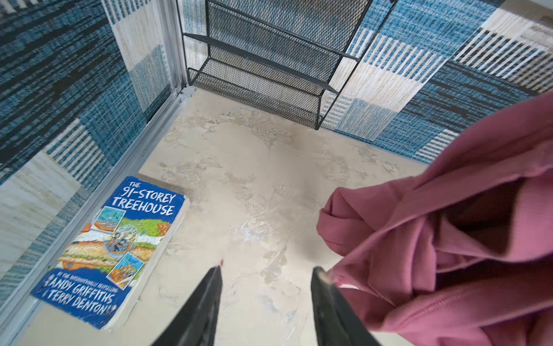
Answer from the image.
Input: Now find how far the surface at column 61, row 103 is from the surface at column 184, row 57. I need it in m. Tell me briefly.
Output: The distance is about 0.305 meters.
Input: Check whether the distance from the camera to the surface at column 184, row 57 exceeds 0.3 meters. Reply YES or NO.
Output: YES.
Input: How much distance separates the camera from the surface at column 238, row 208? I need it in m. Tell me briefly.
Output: I'd say 0.413 meters.
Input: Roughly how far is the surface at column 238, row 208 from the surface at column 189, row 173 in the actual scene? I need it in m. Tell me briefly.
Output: Best guess: 0.131 meters.
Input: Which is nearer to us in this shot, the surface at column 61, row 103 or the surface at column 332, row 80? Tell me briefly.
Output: The surface at column 61, row 103 is the nearer one.
